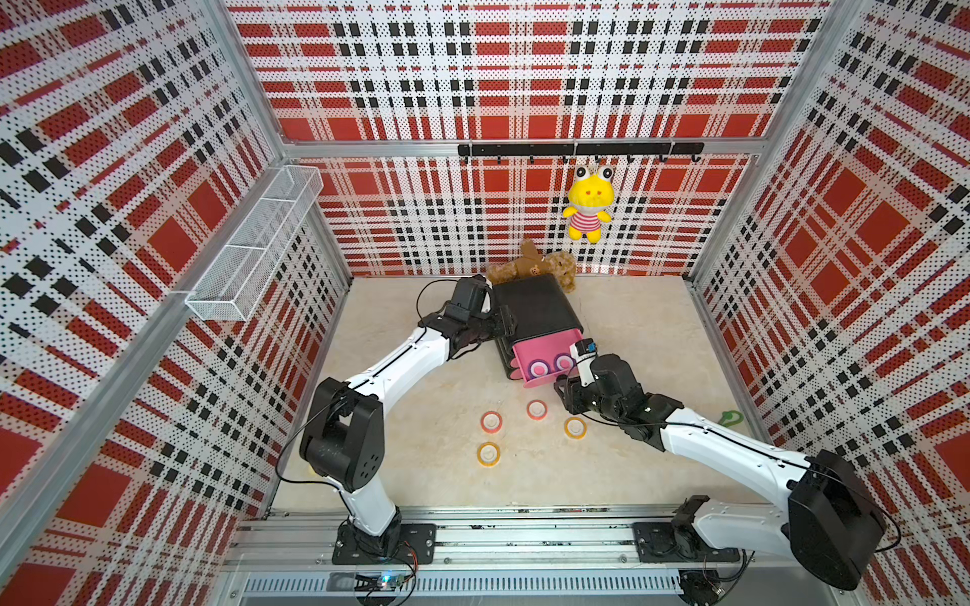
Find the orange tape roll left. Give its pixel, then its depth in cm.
(489, 454), 86.8 cm
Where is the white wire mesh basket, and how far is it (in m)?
(229, 289), 0.697 m
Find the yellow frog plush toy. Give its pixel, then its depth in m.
(590, 195), 0.936 m
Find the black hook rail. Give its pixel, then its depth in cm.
(662, 150), 90.2 cm
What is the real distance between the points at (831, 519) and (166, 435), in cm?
95.2
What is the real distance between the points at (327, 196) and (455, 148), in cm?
41.2
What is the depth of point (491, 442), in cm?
88.7
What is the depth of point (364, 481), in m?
0.49
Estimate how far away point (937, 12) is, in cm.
57.5
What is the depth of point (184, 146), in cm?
65.9
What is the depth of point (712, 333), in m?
1.14
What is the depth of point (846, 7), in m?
0.70
